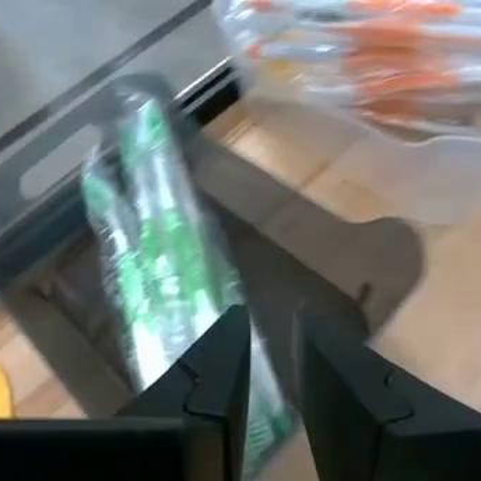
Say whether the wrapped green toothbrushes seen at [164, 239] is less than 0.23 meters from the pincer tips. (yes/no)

yes

